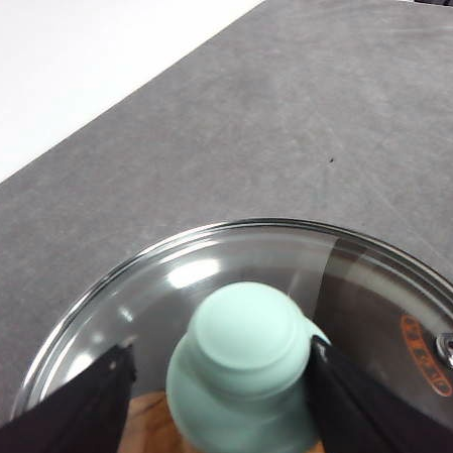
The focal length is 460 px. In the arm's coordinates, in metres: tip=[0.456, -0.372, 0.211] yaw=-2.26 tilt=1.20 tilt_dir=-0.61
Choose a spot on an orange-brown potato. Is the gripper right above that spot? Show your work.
Orange-brown potato: at (154, 444)
Where the gripper would land: (224, 352)
Error right in the picture ≈ -0.028 m
Error up in the picture ≈ -0.009 m
Picture right, in the arm's axes = (cos(yaw), sin(yaw)) = (cos(-2.26), sin(-2.26)) = (-0.636, -0.772)
Picture up, in the arm's axes = (-sin(yaw), cos(yaw)) = (0.772, -0.636)
Move = error right × picture right + error up × picture up = -0.028 × (-0.636, -0.772) + (-0.009) × (0.772, -0.636) = (0.011, 0.027) m
New position = tip + move = (0.456, -0.372) + (0.011, 0.027) = (0.467, -0.345) m
Length of the move = √(0.011² + 0.027²) = 0.029 m
Lined up (within 0.02 m)? 0.029 ≥ 0.02, so no
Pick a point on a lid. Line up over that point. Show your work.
Lid: at (374, 304)
Where the gripper would land: (224, 352)
Error right in the picture ≈ 0.049 m
Error up in the picture ≈ 0.039 m
Picture right, in the arm's axes = (cos(yaw), sin(yaw)) = (cos(-2.26), sin(-2.26)) = (-0.636, -0.772)
Picture up, in the arm's axes = (-sin(yaw), cos(yaw)) = (0.772, -0.636)
Move = error right × picture right + error up × picture up = 0.049 × (-0.636, -0.772) + 0.039 × (0.772, -0.636) = (-0.001, -0.063) m
New position = tip + move = (0.456, -0.372) + (-0.001, -0.063) = (0.455, -0.435) m
Length of the move = √((-0.001)² + (-0.063)²) = 0.063 m
Lined up to begin with (within 0.02 m)? 0.063 ≥ 0.02, so no
